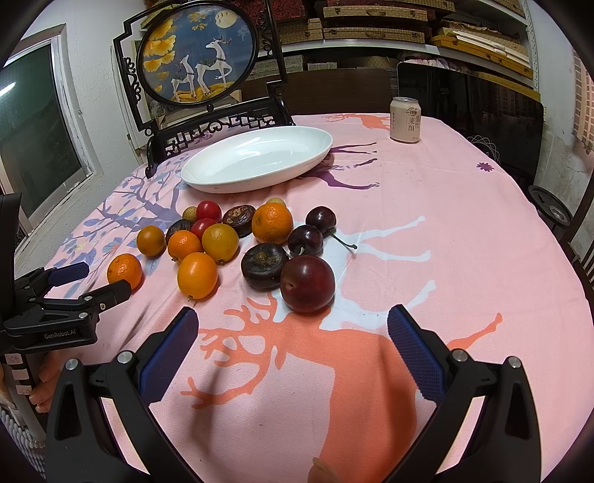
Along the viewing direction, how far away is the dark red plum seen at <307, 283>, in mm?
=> 146 millimetres
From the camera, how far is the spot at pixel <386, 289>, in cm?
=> 16.5 centimetres
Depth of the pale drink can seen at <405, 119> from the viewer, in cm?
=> 35.4 centimetres
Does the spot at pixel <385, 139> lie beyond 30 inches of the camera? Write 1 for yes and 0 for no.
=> 0
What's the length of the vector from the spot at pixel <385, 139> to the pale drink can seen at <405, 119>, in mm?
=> 63 millimetres
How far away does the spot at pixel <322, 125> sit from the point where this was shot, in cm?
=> 51.9 centimetres
